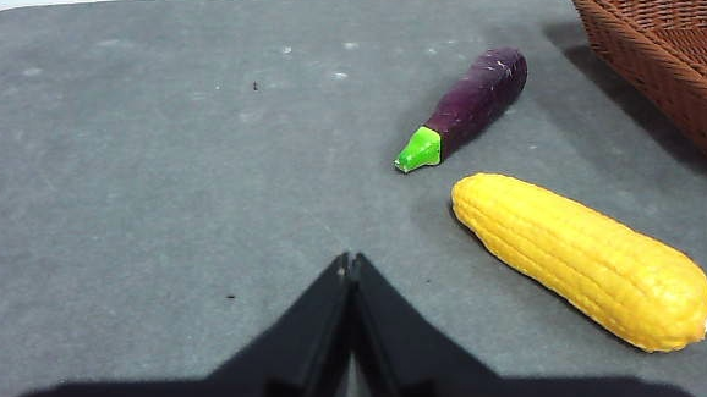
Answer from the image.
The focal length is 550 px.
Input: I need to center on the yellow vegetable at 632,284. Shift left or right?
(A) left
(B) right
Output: B
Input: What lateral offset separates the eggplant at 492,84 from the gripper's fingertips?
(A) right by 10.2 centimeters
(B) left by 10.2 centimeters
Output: A
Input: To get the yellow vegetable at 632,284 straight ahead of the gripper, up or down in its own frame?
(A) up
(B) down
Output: B
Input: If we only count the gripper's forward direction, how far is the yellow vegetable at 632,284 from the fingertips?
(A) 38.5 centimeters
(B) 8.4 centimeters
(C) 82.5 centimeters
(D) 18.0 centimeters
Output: B
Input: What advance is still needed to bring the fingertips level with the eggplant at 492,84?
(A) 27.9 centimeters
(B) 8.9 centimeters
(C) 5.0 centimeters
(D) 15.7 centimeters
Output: A
